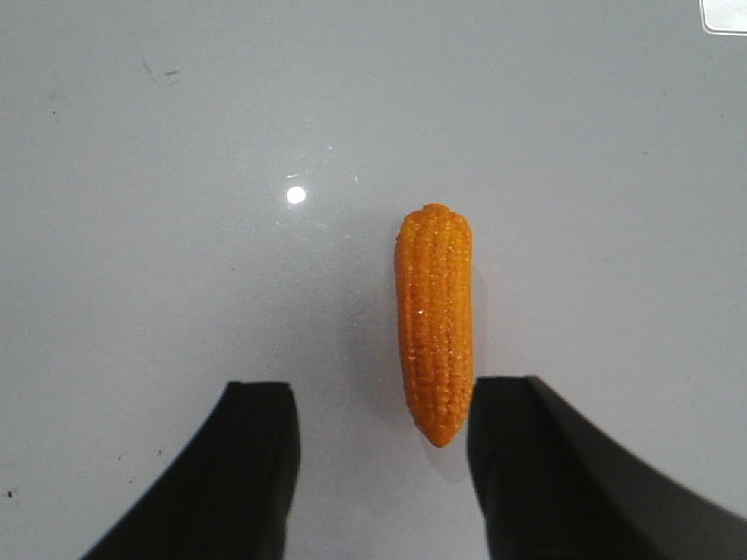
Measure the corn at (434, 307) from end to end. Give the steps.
True span ≈ 13.6 cm
Endpoints: (432, 204), (437, 446)
Span in pixels = √((437 - 432)² + (446 - 204)²) = 242 px
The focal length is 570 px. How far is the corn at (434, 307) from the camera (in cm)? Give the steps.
Depth = focal length · true span / span in pixels = 570 · 13.6 / 242 = 32.0 cm
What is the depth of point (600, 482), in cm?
7.9
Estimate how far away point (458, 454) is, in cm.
32.4
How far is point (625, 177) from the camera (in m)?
0.38
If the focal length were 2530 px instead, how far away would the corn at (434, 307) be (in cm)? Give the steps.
Depth = focal length · true span / span in pixels = 2530 · 13.6 / 242 = 142.2 cm
